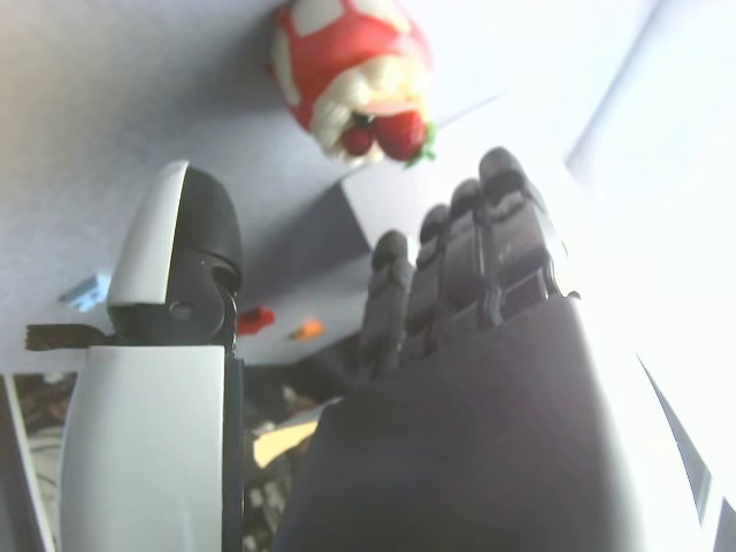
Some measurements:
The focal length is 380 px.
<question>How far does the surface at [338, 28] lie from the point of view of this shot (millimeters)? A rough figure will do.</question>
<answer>142 mm</answer>
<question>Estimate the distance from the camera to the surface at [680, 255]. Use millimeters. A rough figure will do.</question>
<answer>402 mm</answer>
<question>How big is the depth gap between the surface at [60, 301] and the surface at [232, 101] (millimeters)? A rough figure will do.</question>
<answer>84 mm</answer>
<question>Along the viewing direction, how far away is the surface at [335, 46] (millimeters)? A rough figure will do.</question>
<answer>143 mm</answer>
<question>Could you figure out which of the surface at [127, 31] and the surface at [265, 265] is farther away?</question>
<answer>The surface at [265, 265]</answer>
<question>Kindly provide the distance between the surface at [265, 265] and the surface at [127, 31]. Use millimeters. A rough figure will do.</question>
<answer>233 mm</answer>
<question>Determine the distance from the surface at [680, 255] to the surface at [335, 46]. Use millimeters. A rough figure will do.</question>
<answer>422 mm</answer>
